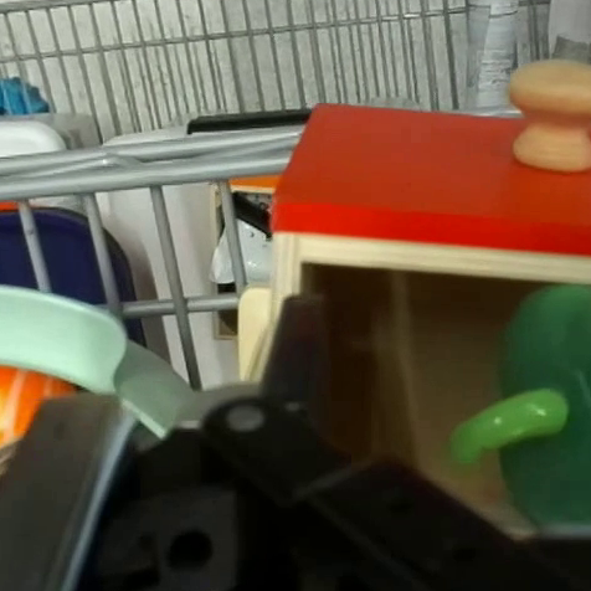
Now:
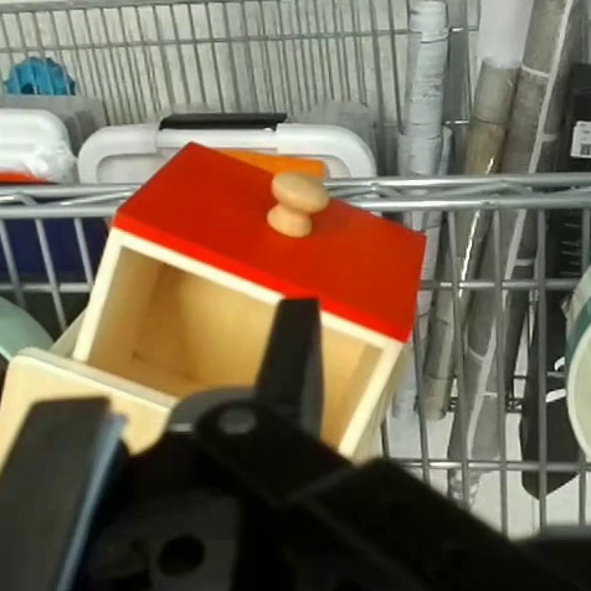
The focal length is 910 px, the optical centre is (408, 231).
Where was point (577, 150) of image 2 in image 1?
out of view
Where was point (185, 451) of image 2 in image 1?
on the gripper
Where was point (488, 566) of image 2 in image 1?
on the gripper
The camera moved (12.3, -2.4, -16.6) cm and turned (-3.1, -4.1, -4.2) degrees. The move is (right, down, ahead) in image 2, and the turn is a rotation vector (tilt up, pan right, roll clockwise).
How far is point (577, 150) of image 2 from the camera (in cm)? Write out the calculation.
Same point in image 1: out of view, so can't triangulate
Estimated depth ≈ 85.9 cm
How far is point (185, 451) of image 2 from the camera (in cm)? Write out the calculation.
Same point in image 1: it moves with the camera, so can't triangulate
Estimated depth ≈ 11.2 cm
